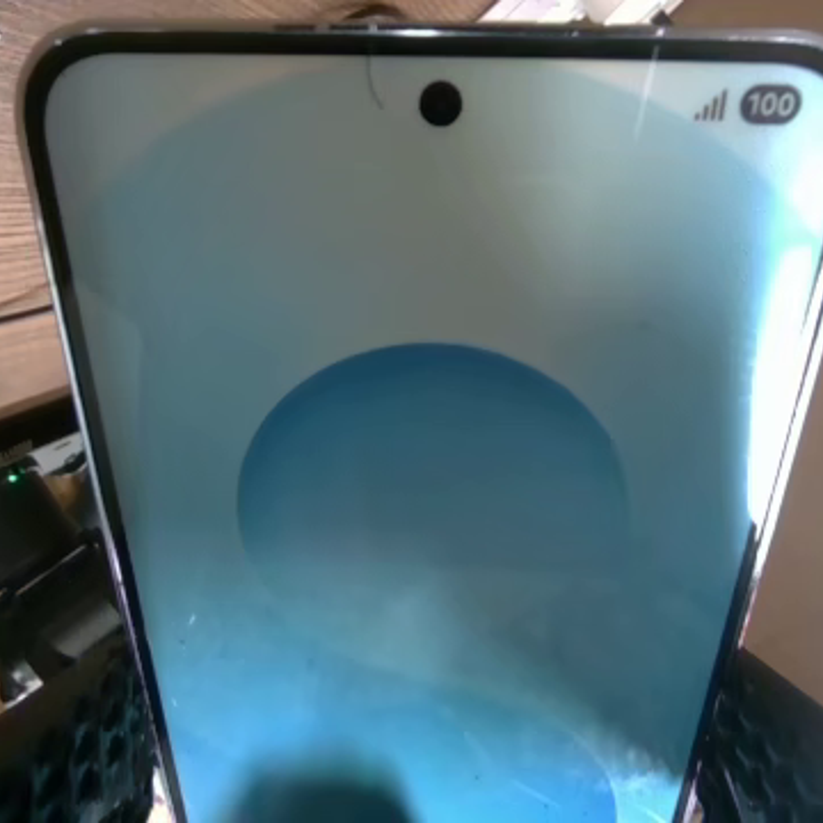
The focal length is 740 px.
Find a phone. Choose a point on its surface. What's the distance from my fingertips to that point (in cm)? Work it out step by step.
Where the fingertips would meet: at (421, 675), depth ≈ 9.5 cm
Phone: at (444, 252), depth ≈ 6.9 cm
Forward = object depth − fingertip depth = 6.9 − 9.5 = -2.6 cm
Right of the fingertips ≈ 0.2 cm
Down from the fingertips ≈ -4.9 cm
Straight-line distance = √(forward² + right² + down²) = √((-2.6)² + 0.2² + (-4.9)²) = 5.6 cm
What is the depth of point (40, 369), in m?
0.441
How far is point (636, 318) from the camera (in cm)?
7.1
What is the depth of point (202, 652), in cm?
9.0
